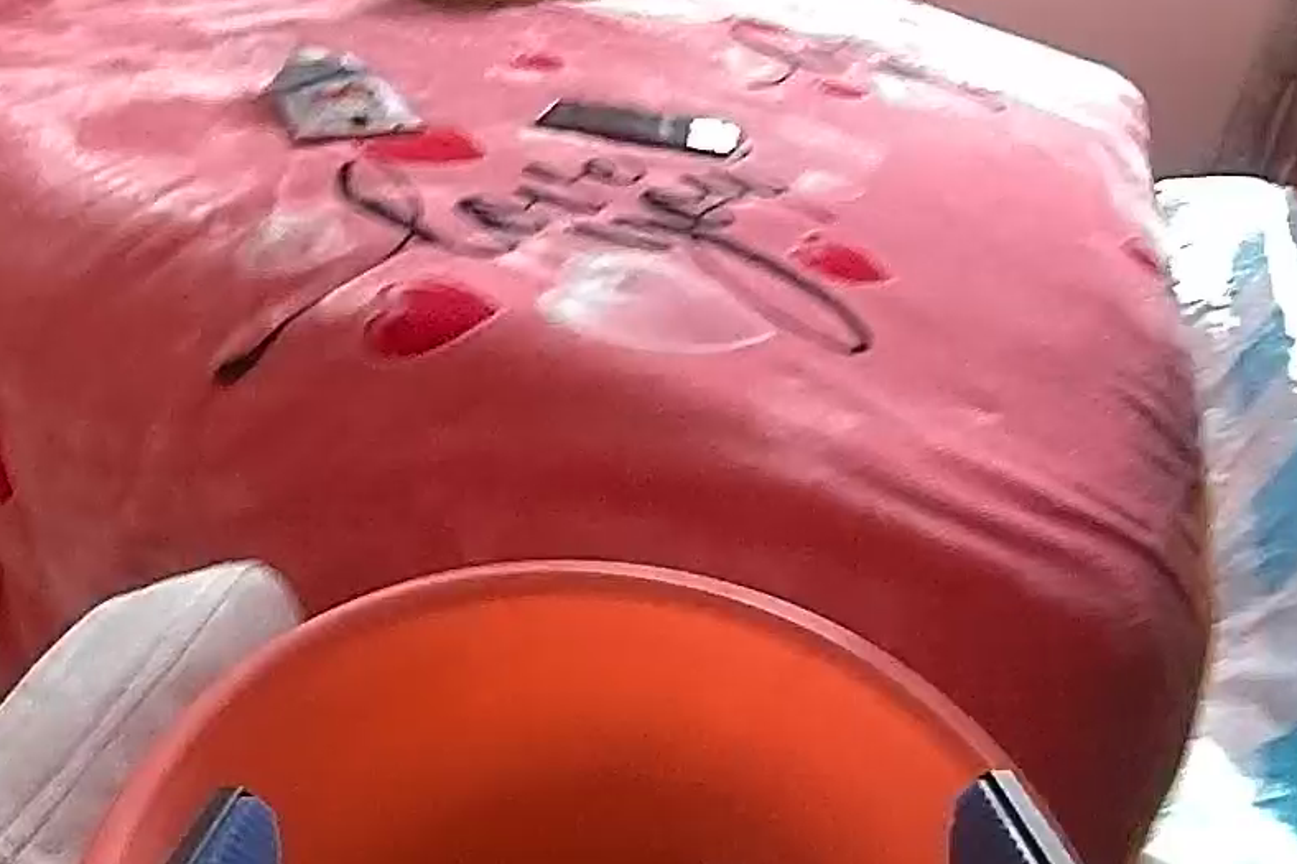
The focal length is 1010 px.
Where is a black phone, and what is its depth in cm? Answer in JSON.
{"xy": [637, 124], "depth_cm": 67.8}
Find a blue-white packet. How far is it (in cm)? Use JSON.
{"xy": [341, 96], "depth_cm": 61.5}
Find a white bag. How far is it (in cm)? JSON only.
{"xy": [37, 754], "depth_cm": 21.9}
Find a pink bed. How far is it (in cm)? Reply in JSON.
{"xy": [464, 244], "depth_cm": 46.0}
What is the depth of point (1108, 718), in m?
0.312
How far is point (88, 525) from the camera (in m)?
0.444
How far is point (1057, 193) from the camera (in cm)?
70.0
